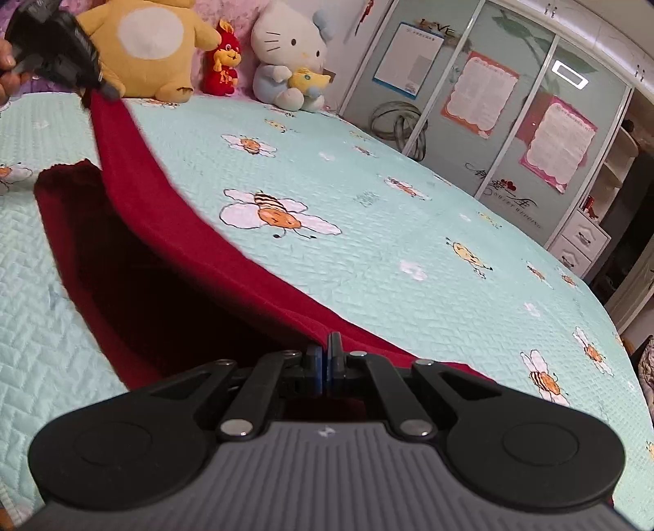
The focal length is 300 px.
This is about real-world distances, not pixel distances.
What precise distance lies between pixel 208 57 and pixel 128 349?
1323mm

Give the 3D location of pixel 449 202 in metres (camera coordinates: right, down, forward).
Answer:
(0.449, -0.249, 1.053)

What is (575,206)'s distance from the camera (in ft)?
5.691

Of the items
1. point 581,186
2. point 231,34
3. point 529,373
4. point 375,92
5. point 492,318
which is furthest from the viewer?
point 375,92

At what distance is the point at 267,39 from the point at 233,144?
0.881 meters

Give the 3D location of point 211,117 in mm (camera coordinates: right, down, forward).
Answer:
(-355, -461, 787)

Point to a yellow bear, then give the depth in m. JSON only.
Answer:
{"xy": [143, 45], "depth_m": 0.598}

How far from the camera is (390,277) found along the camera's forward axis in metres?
0.462

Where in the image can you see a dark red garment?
[164, 229]

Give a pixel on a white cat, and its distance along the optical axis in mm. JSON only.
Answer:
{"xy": [286, 53], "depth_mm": 1167}

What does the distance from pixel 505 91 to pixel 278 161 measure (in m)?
2.175

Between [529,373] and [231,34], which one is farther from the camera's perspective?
[231,34]

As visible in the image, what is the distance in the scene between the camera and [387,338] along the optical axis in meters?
0.347

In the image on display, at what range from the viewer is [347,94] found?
2453mm

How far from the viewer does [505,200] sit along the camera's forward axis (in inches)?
81.26

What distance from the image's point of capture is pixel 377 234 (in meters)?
0.566

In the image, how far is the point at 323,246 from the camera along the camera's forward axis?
1.485 ft

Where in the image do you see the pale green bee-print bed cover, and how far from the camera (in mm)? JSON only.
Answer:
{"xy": [409, 229], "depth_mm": 653}

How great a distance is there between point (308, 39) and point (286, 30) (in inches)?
5.82

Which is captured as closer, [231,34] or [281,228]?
[281,228]

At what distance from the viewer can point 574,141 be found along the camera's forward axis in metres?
1.585
